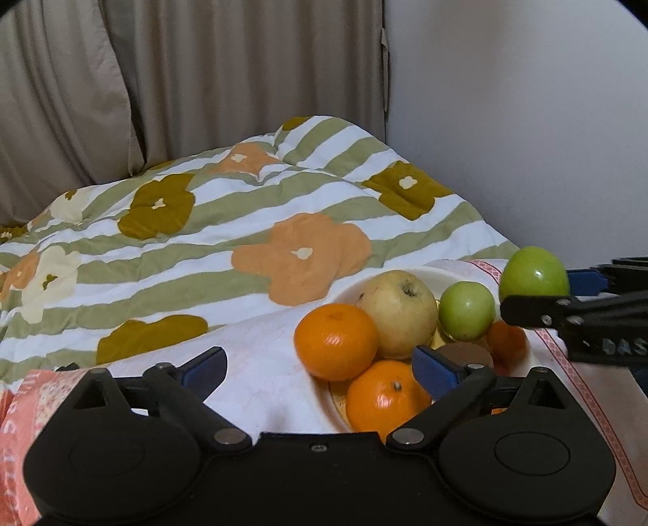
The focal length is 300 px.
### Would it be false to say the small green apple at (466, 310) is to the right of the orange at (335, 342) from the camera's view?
no

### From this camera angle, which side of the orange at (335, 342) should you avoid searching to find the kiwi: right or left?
left

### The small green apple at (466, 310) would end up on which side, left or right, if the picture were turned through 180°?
left

